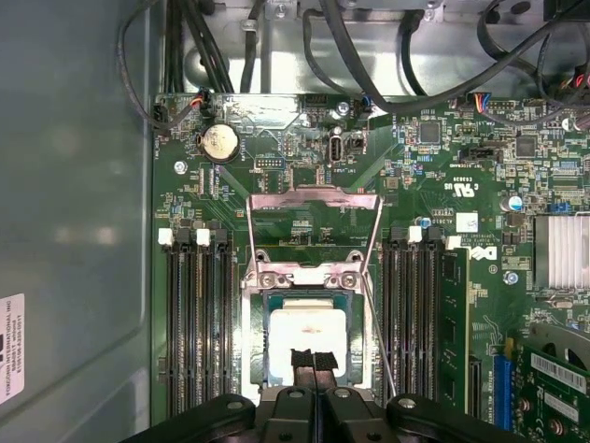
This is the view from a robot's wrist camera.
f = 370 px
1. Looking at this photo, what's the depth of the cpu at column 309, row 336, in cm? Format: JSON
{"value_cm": 20.8}
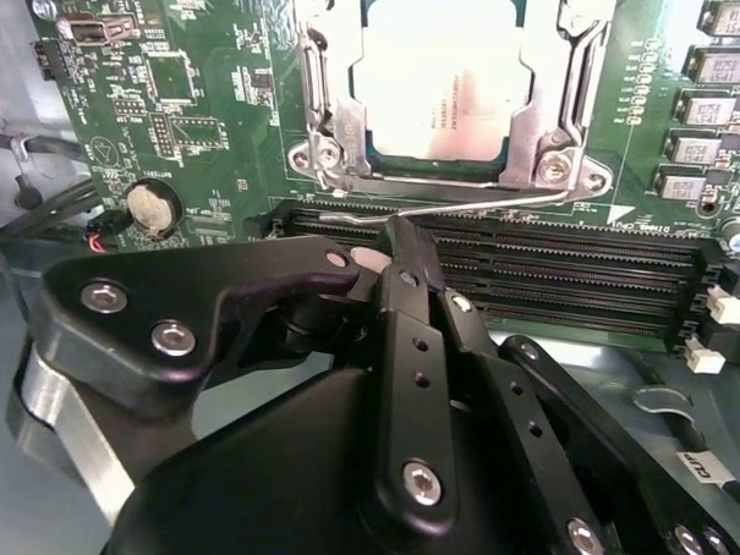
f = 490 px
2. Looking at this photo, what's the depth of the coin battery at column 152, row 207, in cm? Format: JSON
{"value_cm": 19.2}
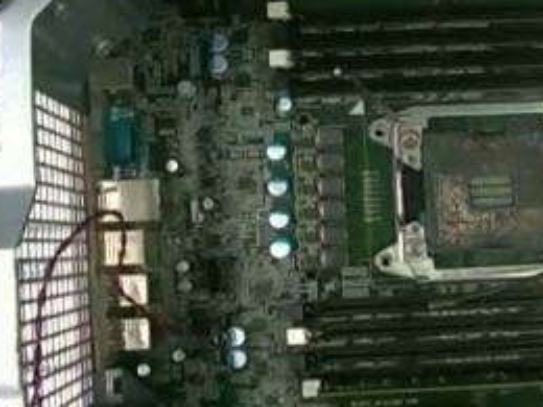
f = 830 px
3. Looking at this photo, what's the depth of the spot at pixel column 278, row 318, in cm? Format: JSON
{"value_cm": 35.6}
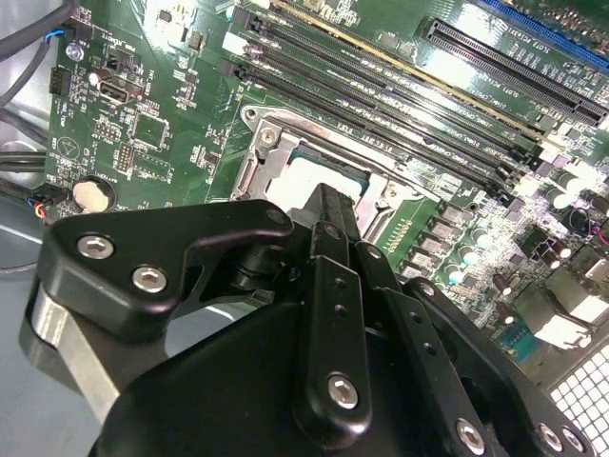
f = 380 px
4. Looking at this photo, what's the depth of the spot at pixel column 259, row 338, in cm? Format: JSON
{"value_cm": 7.4}
